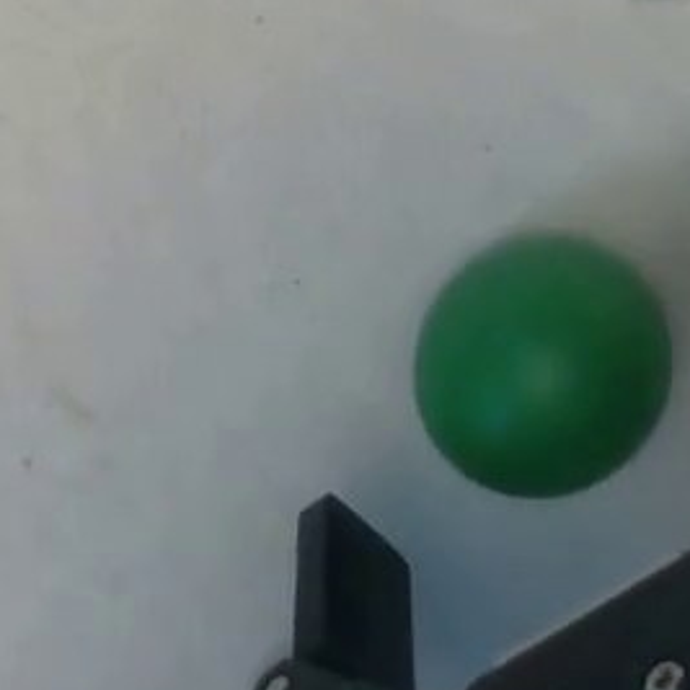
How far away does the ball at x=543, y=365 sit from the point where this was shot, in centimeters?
25.1 centimeters
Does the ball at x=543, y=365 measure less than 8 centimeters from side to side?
yes
